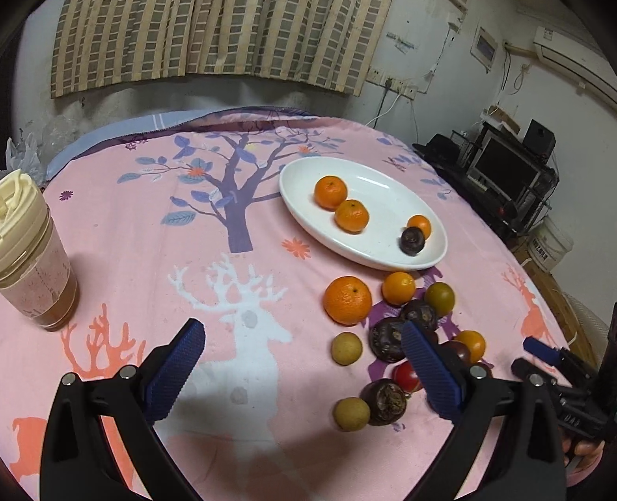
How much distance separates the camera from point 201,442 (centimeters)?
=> 11 centimeters, roughly.
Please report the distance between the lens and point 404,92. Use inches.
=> 42 inches or so.
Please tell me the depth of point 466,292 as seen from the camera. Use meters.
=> Maybe 0.29 meters.
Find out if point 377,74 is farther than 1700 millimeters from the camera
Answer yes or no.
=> No.
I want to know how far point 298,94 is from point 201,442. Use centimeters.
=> Straight line: 120 centimeters.
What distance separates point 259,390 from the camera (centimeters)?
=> The depth is 15 centimeters.
